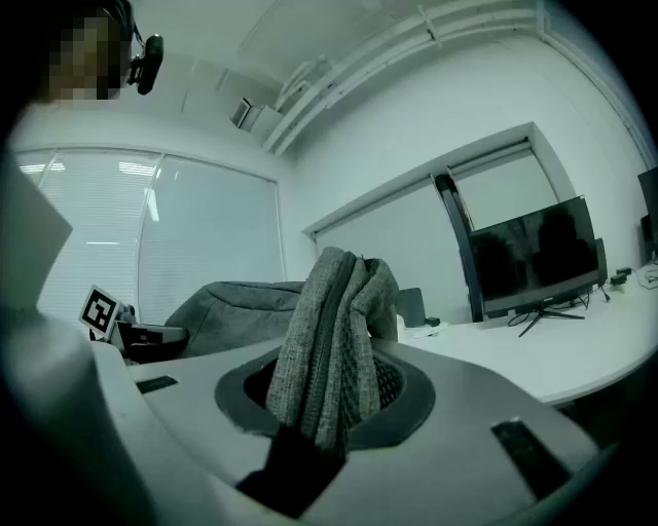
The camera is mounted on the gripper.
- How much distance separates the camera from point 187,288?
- Approx. 85.1 cm
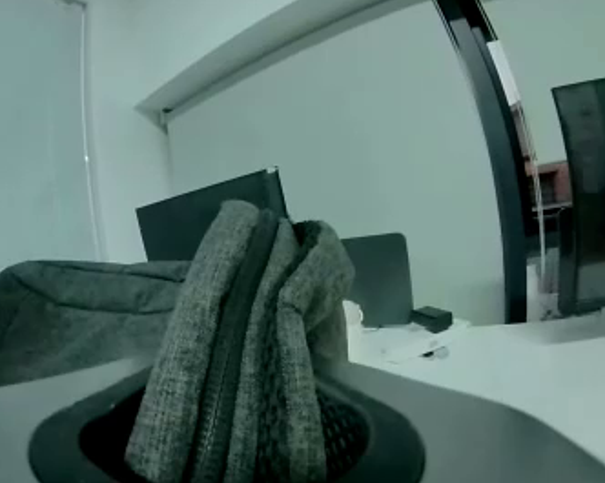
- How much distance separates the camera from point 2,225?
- Approx. 59.8 cm
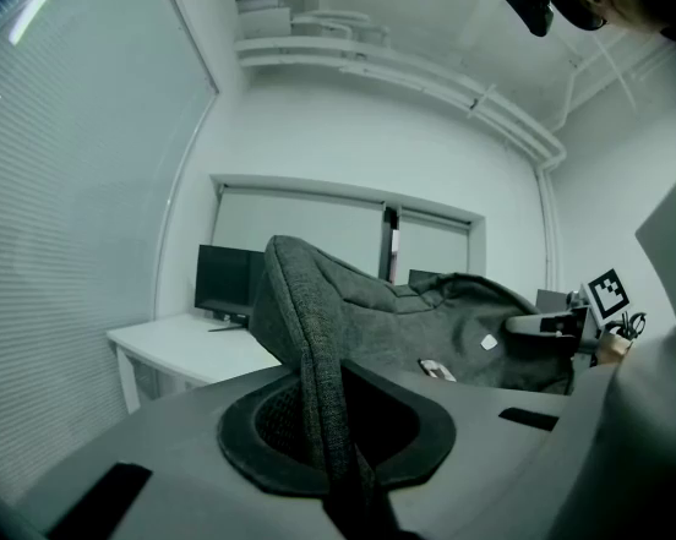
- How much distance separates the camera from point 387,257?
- Approx. 142.9 cm
